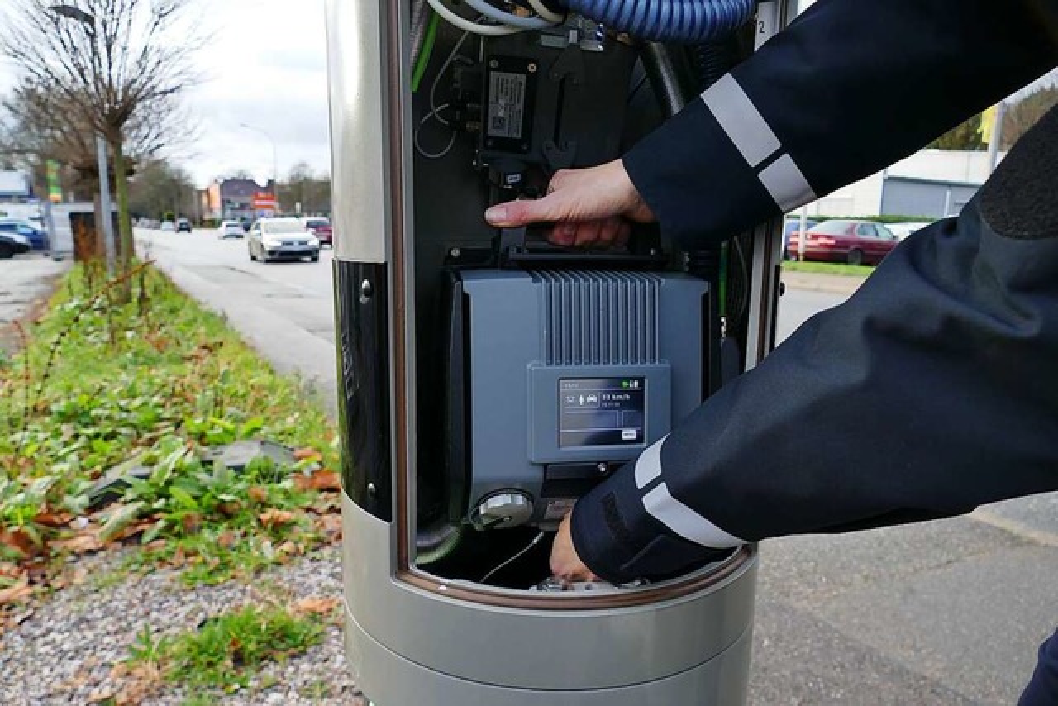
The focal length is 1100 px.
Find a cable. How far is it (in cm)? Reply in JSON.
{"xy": [513, 558], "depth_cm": 103.4}
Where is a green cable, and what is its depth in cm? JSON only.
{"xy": [425, 50], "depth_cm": 93.2}
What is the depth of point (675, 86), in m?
0.995
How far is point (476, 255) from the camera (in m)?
1.010
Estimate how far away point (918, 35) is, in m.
0.766
